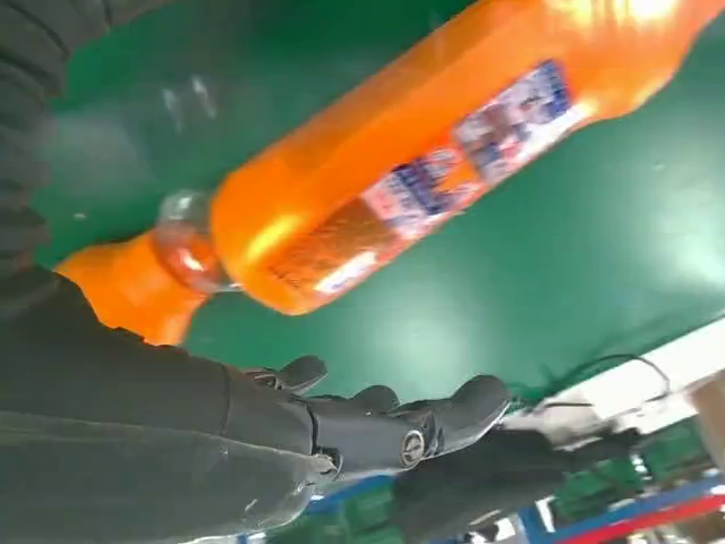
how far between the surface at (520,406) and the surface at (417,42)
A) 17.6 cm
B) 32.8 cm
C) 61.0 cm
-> C
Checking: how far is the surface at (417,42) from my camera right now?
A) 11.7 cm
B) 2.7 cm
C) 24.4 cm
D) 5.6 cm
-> C
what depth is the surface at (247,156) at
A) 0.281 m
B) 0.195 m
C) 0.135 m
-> A
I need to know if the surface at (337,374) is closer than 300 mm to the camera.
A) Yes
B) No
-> B
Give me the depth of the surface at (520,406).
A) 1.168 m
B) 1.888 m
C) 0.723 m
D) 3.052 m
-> C
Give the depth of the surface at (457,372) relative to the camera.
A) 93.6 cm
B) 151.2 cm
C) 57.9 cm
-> C
